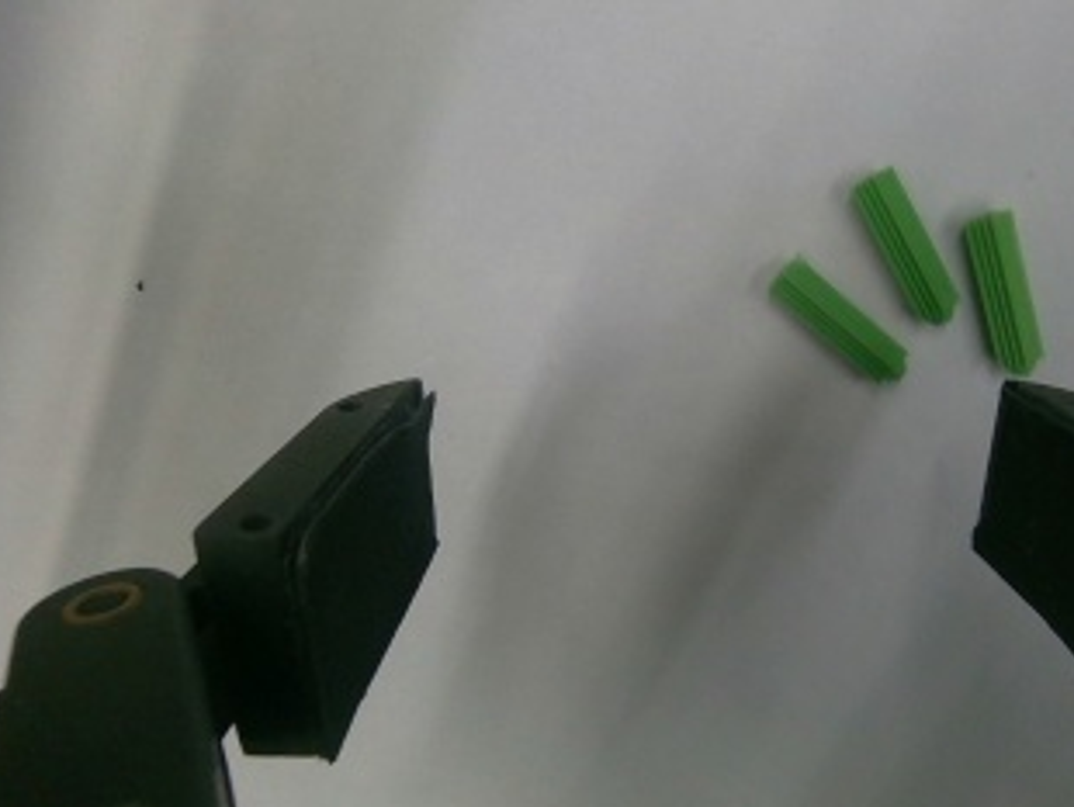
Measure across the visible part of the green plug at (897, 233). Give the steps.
Real size ≈ 2.6 cm
Edges: (870, 179), (943, 324)
Size in pixels = √((943 - 870)² + (324 - 179)²) = 162 px
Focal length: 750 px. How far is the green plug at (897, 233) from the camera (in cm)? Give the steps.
Distance = focal length · real size / size in pixels = 750 · 2.6 / 162 = 12.0 cm
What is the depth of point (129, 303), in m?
0.138
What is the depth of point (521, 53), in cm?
12.1
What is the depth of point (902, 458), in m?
0.128
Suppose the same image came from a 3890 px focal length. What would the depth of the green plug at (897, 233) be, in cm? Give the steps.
Distance = focal length · real size / size in pixels = 3890 · 2.6 / 162 = 62.4 cm
